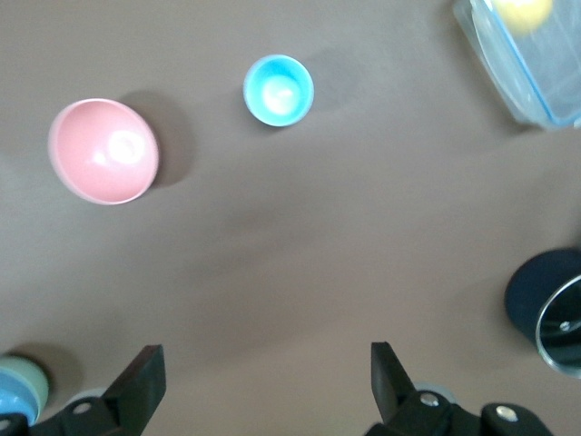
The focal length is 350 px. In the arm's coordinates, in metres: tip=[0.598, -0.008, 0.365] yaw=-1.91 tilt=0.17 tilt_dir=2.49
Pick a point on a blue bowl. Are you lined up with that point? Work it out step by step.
Blue bowl: at (279, 90)
Where the gripper would land: (294, 192)
Offset right in the image: about -0.018 m
Offset up in the image: about 0.142 m
Image right, in the arm's axes = (cos(yaw), sin(yaw)) = (cos(-1.91), sin(-1.91)) = (-0.333, -0.943)
Image up, in the arm's axes = (-sin(yaw), cos(yaw)) = (0.943, -0.333)
Move = offset right * image right + offset up * image up = -0.018 * (-0.333, -0.943) + 0.142 * (0.943, -0.333) = (0.140, -0.030) m
Goal = tip + move = (0.598, -0.008) + (0.140, -0.030) = (0.738, -0.038) m
Length of the move = sqrt(0.140^2 + (-0.030)^2) = 0.143 m
Lined up (within 0.02 m)? 0.143 >= 0.02, so no
